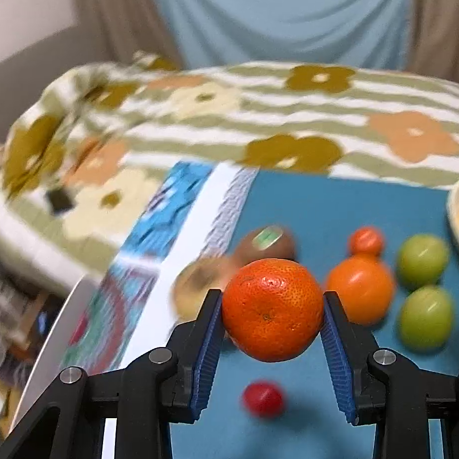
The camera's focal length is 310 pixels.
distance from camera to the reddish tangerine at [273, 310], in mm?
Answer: Approx. 94 millimeters
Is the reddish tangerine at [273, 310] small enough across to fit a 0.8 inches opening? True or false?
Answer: False
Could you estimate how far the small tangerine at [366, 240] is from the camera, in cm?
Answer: Approx. 29.3 centimeters
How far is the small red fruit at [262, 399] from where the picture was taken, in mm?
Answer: Approx. 198 millimeters
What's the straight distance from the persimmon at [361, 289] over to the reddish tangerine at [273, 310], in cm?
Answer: Approx. 16.0 centimeters
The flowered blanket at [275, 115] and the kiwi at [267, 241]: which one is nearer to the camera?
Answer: The kiwi
